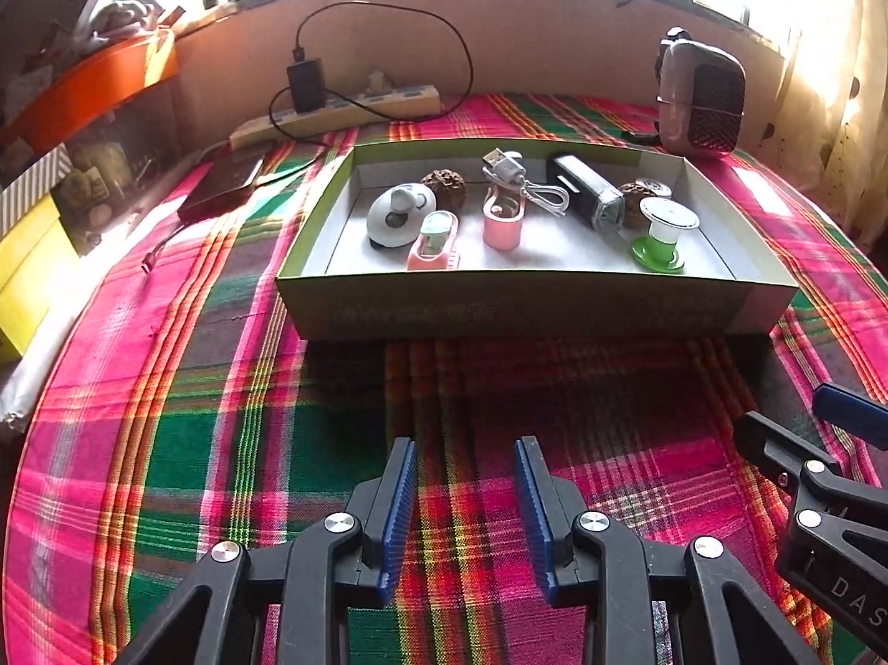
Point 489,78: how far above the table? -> 2.2 cm
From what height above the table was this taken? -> 12.2 cm
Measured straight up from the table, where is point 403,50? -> 7.2 cm
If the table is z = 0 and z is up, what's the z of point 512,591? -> 0.0 cm
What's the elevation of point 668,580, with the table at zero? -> 4.3 cm
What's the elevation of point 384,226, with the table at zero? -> 1.6 cm
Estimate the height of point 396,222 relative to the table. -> 1.8 cm
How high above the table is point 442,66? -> 4.3 cm
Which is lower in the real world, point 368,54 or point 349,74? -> Point 349,74
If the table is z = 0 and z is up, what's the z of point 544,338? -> 0.0 cm
